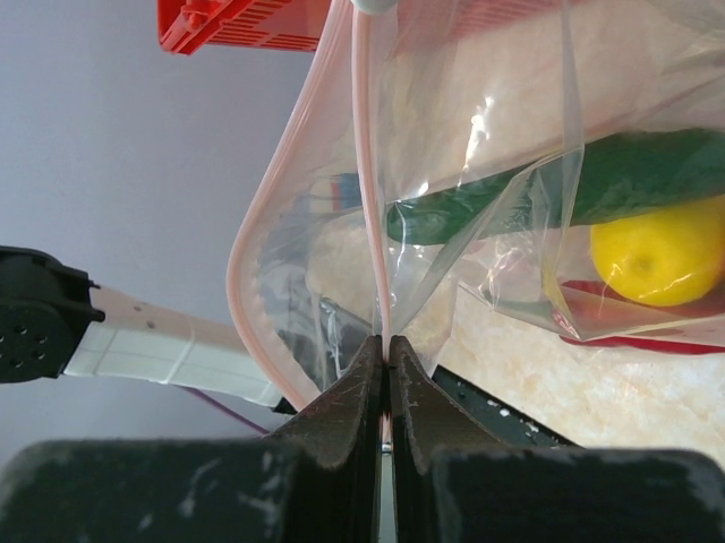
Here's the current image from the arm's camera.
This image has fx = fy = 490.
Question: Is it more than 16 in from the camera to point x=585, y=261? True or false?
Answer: False

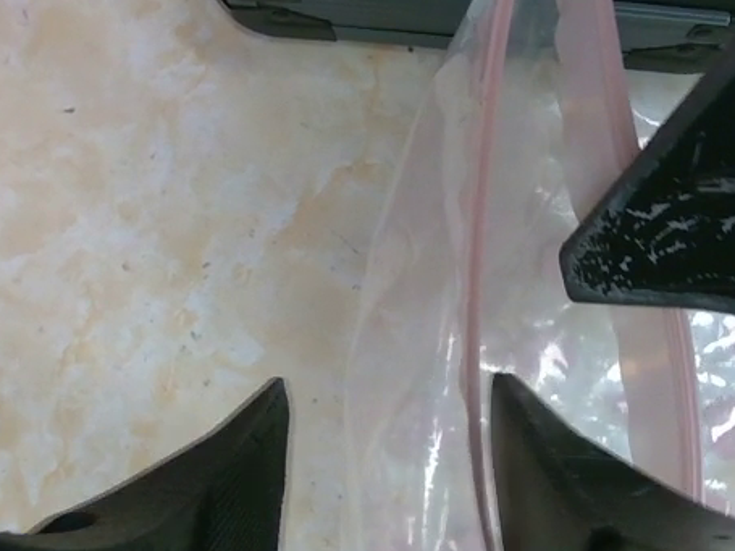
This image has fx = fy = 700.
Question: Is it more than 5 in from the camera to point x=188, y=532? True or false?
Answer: False

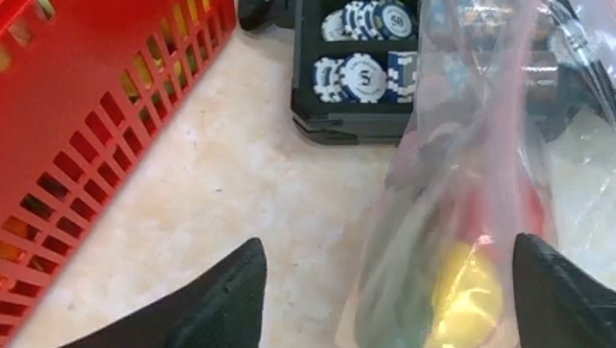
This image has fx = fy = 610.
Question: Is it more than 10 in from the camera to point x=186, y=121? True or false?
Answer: True

